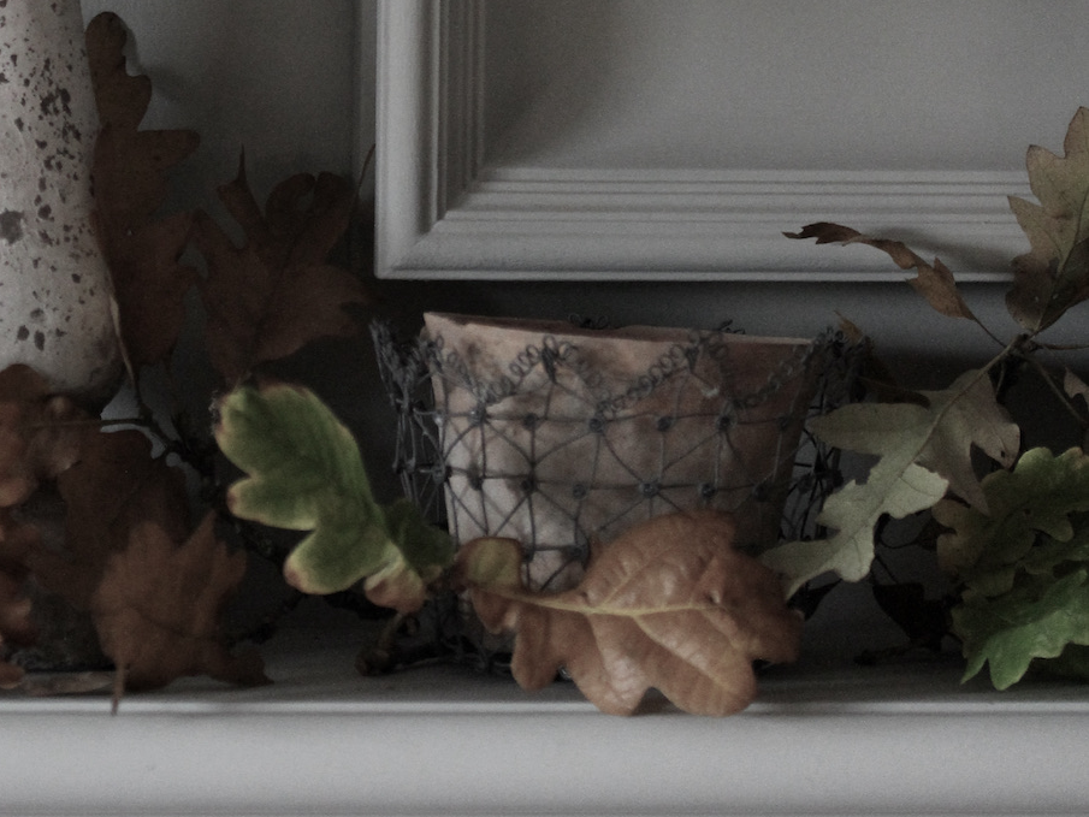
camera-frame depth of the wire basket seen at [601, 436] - 84.5 cm
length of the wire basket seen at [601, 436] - 12.6 cm
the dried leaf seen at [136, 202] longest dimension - 10.2 cm
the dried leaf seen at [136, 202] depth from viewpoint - 91.2 cm
